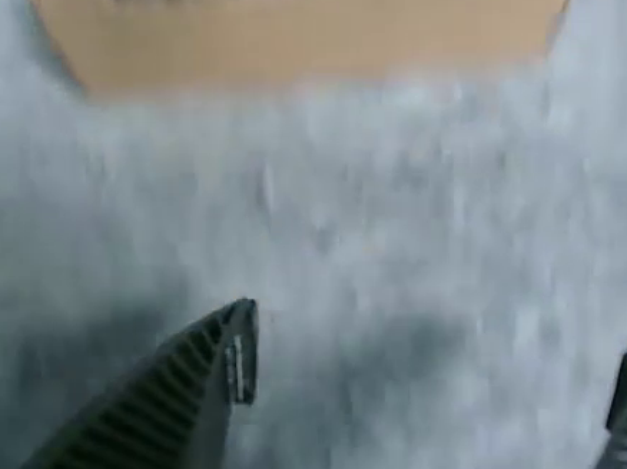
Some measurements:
[request] How far apart, point to point, are point (206, 335) and point (75, 393) in inches? Answer in JSON.
[reply] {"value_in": 3.1}
[request] Distance from camera: which is greater, point (560, 183) or point (206, 335)? Answer in JSON.
[reply] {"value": "point (560, 183)"}
[request] Point (224, 19) is how far from the camera in inches? Answer in JSON.
[reply] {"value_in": 7.0}
[request] Which is closer: point (75, 393), point (355, 62)? Answer in JSON.
[reply] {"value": "point (75, 393)"}
[request] Camera-to-point (496, 43) range in inches? Answer in JSON.
[reply] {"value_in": 7.9}
